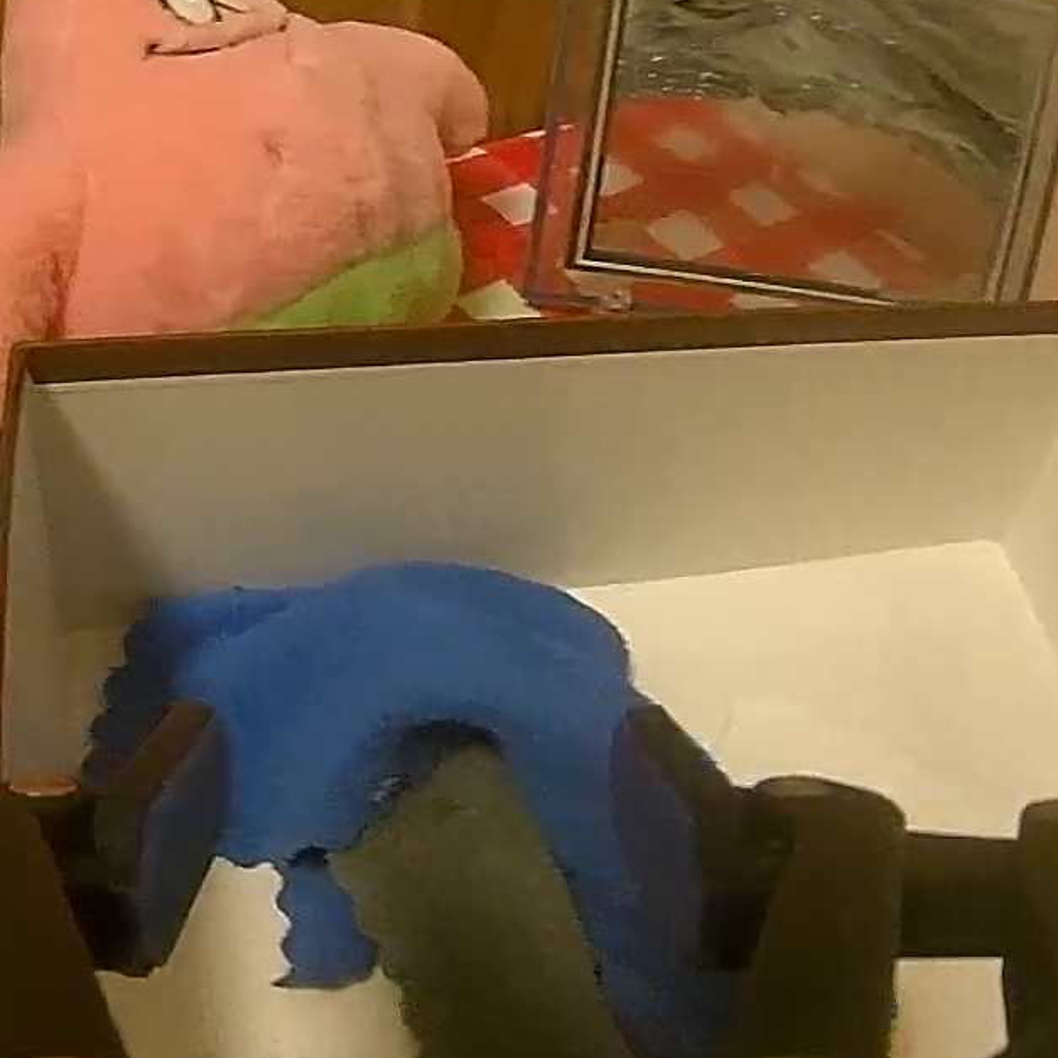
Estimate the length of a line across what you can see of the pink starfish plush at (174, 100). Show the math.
Real span ~ 15.5 cm
Edge pixels: (0, 61), (449, 163)
Span in pixels = sqrt((449 - 0)**2 + (163 - 61)**2) = 460 px
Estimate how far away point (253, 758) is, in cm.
32.5
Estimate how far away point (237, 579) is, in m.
0.378
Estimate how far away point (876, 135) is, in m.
0.479
